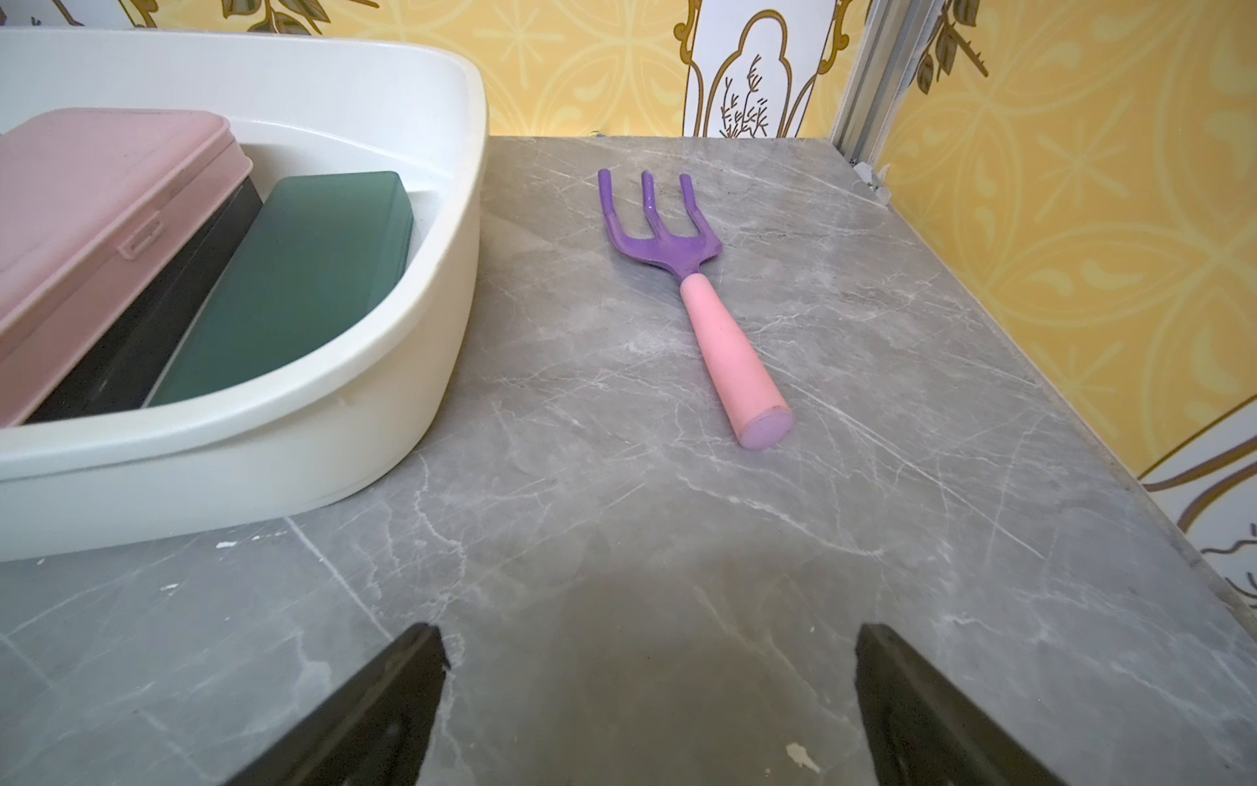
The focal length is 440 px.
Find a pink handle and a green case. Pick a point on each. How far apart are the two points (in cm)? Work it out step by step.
Pink handle: pixel (757, 411), depth ≈ 19.1 cm
Green case: pixel (316, 266), depth ≈ 21.7 cm
Gap across the image ≈ 21.9 cm
Depth gap = 21.7 − 19.1 = 2.6 cm
Total distance = √(gap across the image² + depth gap²) = √(21.9² + 2.6²) = 22.1 cm
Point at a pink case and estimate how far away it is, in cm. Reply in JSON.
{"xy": [115, 181], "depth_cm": 19.7}
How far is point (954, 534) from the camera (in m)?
0.188
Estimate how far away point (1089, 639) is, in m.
0.166
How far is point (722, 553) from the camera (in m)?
0.176
